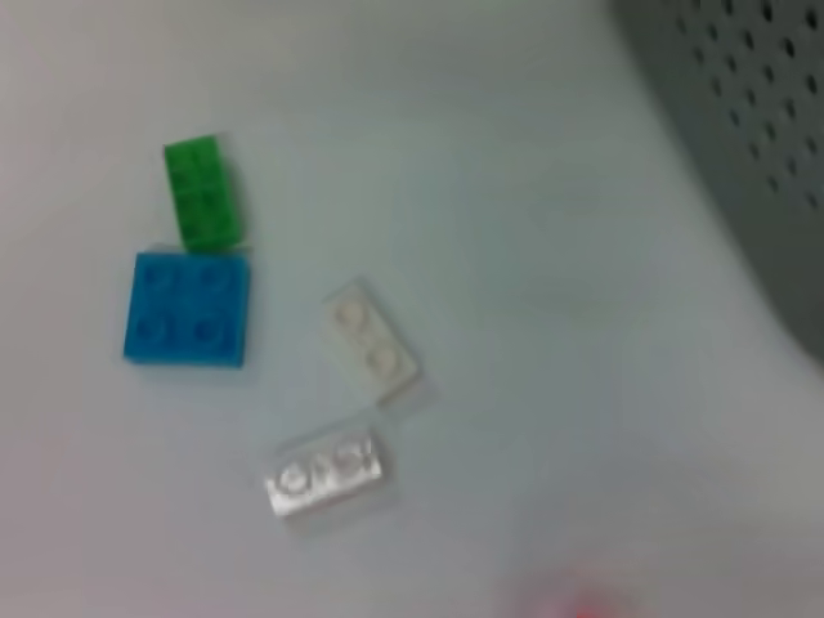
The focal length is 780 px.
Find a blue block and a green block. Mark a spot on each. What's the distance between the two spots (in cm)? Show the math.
Blue block: at (187, 312), depth ~ 21.9 cm
Green block: at (198, 179), depth ~ 23.0 cm
Difference in the image plane ~ 3.9 cm
Depth difference = 23.0 - 21.9 = 1.1 cm
Total distance = sqrt(difference in the image plane**2 + depth difference**2) = sqrt(3.9**2 + 1.1**2) = 4.1 cm
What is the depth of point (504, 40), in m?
0.258
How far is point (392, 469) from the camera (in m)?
0.217
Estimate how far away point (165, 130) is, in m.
0.246
